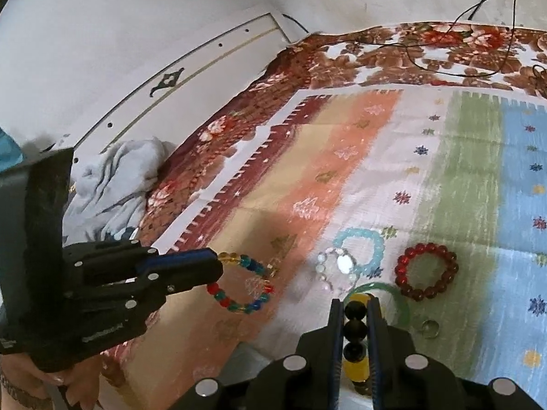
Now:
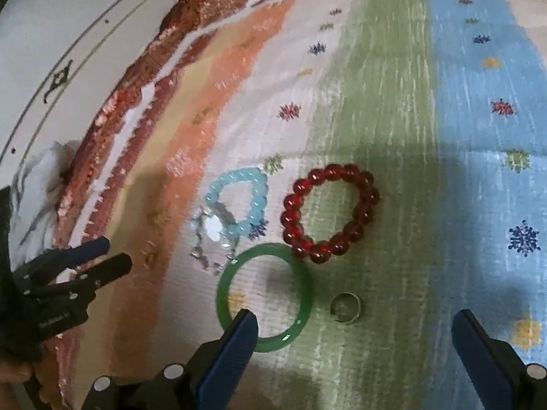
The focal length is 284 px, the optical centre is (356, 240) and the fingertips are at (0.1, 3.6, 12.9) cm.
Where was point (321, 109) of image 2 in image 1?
[424, 203]
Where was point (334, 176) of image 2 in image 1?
[432, 251]
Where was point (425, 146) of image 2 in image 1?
[489, 243]
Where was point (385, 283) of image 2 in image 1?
[454, 320]
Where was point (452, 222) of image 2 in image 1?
[497, 290]
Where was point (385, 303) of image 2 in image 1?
[452, 331]
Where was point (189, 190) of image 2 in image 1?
[315, 231]
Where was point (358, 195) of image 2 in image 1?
[445, 266]
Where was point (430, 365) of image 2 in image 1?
[474, 368]
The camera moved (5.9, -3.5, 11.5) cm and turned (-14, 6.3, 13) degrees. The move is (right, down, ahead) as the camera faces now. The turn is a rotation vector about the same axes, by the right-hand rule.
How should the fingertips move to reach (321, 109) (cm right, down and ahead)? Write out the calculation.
Same point in image 1: (424, 203)
Lens distortion: too large to triangulate
Depth ≈ 23.5 cm
Right of the camera ≈ -3.1 cm
Down from the camera ≈ -11.7 cm
From the fingertips = (right, down, depth) − fingertips = (-3.1, -11.7, 23.5) − (0.1, 3.6, 12.9) = (-3.2, -15.3, 10.6) cm
Between the fingers? no
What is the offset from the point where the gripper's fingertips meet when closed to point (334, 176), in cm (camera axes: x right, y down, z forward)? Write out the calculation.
Same point in image 1: (432, 251)
Lens distortion: small
With the camera's turn undone = (432, 251) rotated by (14, -6.3, -13) degrees = (394, 168)
Parallax in x = 394 − 334 = 60 px
Pixels from centre = 394 − 356 = 38 px
Depth = (focal length × move right − pixels from centre × move ahead) ÷ parallax = (284 × 5.9 − 38 × 11.5) ÷ 60 = (1675.6 − 437) ÷ 60 = 1238.6 ÷ 60 = 20.6 cm
Right of the camera = (x − centre x) × depth ÷ focal length = (334 − 356) × 20.6 ÷ 284 = -1.6 cm
Down from the camera = (y − centre y) × depth ÷ focal length = (176 − 240) × 20.6 ÷ 284 = -4.6 cm
From the fingertips = (right, down, depth) − fingertips = (-1.6, -4.6, 20.6) − (0.1, 3.6, 12.9) = (-1.7, -8.2, 7.7) cm
Between the fingers? no
